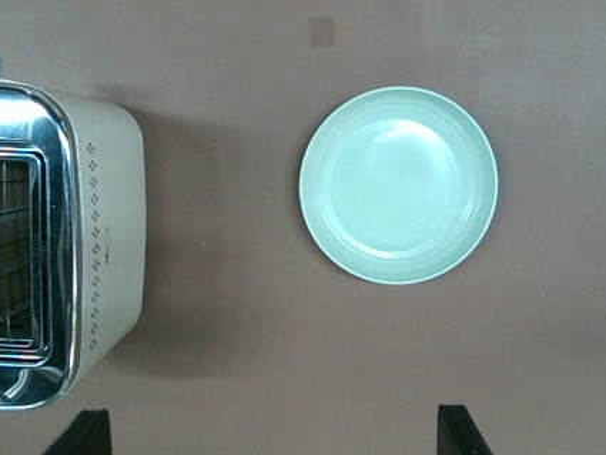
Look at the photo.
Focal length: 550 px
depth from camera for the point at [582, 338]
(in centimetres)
59.3 centimetres

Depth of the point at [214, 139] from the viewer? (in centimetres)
57.0 centimetres

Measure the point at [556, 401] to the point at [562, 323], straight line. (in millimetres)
89 millimetres

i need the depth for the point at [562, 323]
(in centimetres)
59.1 centimetres

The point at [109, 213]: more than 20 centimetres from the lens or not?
yes

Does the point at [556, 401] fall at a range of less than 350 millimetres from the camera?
no

